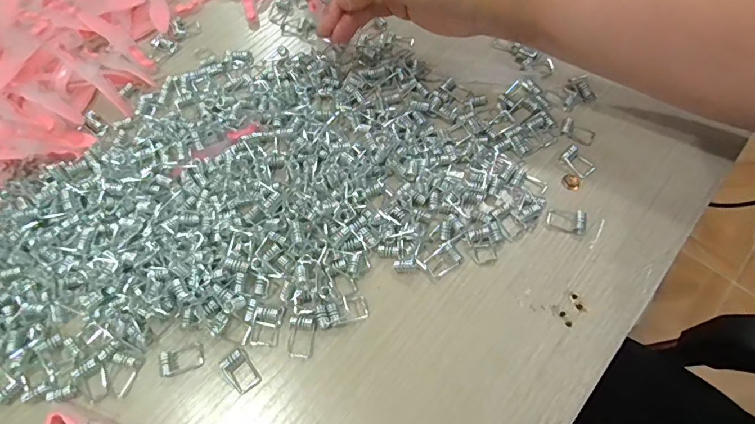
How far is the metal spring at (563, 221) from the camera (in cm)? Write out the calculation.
Edge pixels: (545, 219), (586, 223)
Physical size ~ 2.6 cm
Size in the image = sqrt((586 - 545)**2 + (223 - 219)**2) = 41 px
Focal length ~ 440 px
Depth = focal length * physical size / size in the image = 440 * 2.6 / 41 = 27.9 cm
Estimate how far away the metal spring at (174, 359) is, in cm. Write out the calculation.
Edge pixels: (159, 366), (204, 354)
Physical size ~ 2.7 cm
Size in the image = sqrt((204 - 159)**2 + (366 - 354)**2) = 47 px
Depth = focal length * physical size / size in the image = 440 * 2.7 / 47 = 25.3 cm
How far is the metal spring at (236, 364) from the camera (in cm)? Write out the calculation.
Edge pixels: (227, 354), (251, 389)
Physical size ~ 2.4 cm
Size in the image = sqrt((251 - 227)**2 + (389 - 354)**2) = 42 px
Depth = focal length * physical size / size in the image = 440 * 2.4 / 42 = 25.1 cm
